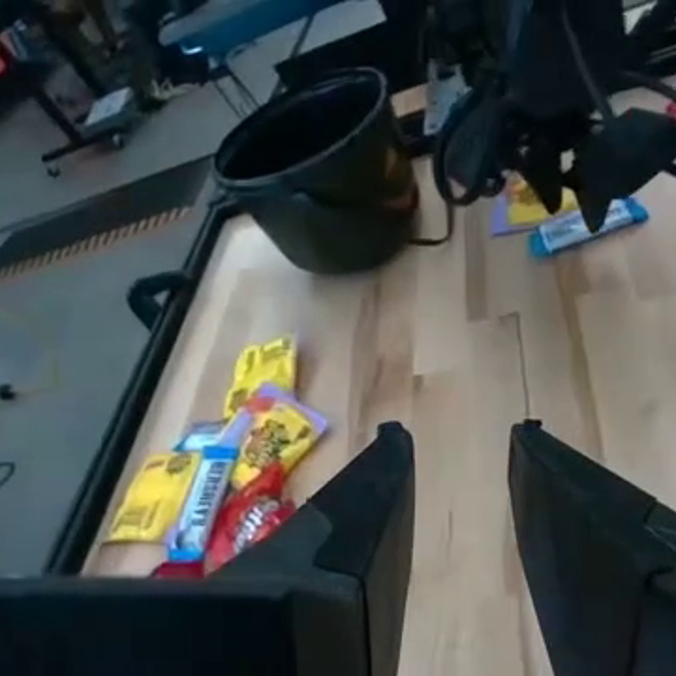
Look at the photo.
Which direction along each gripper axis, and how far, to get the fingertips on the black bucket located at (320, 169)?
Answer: left: 8.1 cm, up: 2.0 cm, forward: 40.6 cm
